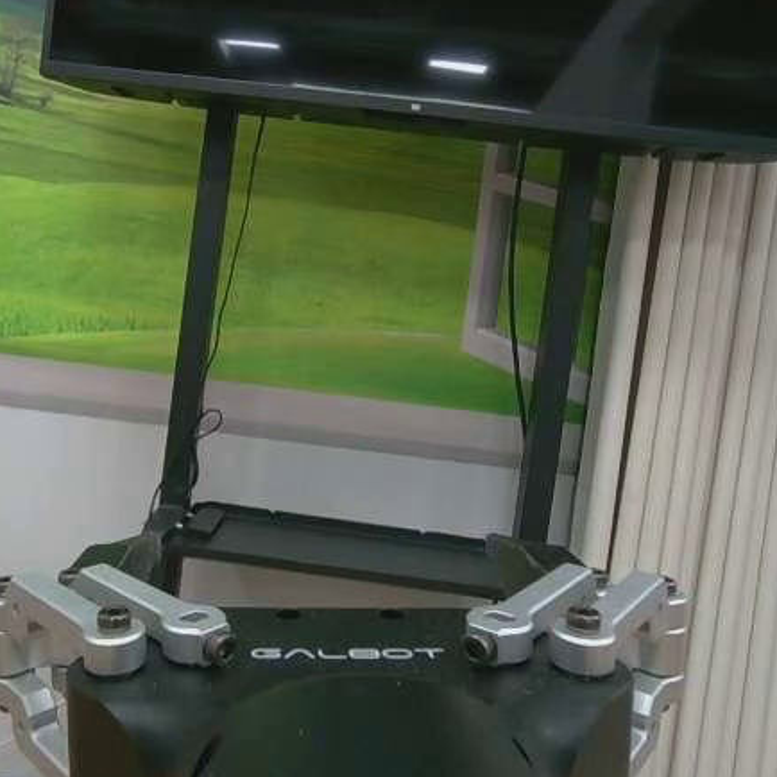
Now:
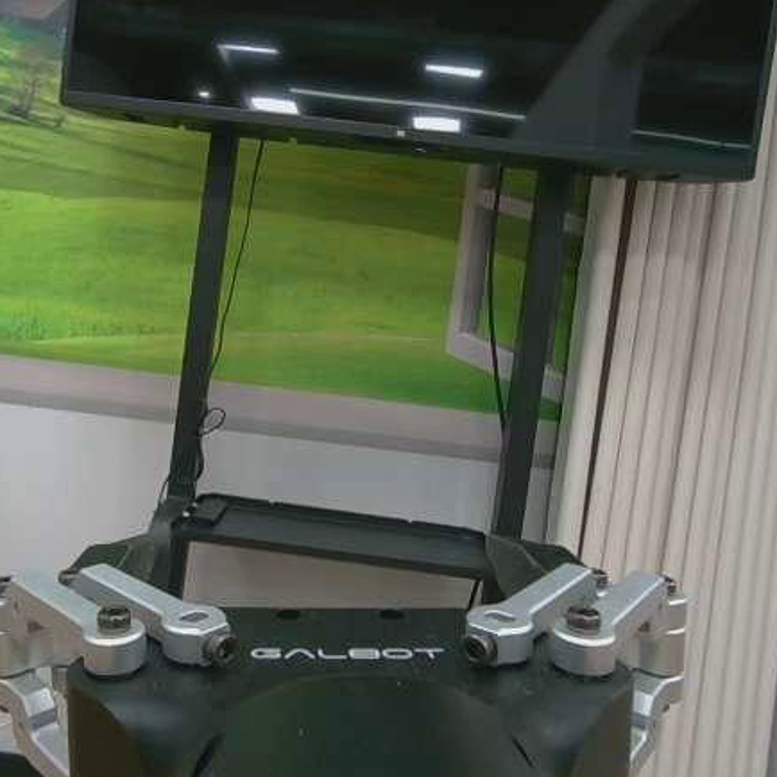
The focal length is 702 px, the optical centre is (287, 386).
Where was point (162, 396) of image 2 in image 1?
[154, 397]
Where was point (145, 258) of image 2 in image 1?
[137, 248]
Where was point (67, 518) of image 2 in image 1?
[53, 528]
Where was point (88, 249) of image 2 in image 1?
[76, 238]
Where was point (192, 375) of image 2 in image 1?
[187, 373]
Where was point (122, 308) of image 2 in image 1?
[112, 302]
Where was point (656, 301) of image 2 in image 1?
[692, 293]
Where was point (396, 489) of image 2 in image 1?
[407, 497]
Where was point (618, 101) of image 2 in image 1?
[656, 71]
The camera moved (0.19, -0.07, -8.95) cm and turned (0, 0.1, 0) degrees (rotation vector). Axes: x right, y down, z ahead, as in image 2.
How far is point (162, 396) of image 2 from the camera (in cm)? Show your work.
Match in image 1: (154, 397)
Lens distortion: small
Without the rotation = (154, 397) rotated by (0, -0.1, 0) degrees = (153, 397)
Shift in x = 153 - 162 = -9 px, too small to triangulate
Estimated depth ~ 123.3 cm
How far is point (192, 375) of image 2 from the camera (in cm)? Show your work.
Match in image 1: (187, 373)
Lens distortion: small
Without the rotation = (187, 373) rotated by (0, -0.1, 0) degrees = (186, 373)
Shift in x = 186 - 192 = -6 px, too small to triangulate
Estimated depth ~ 110.6 cm
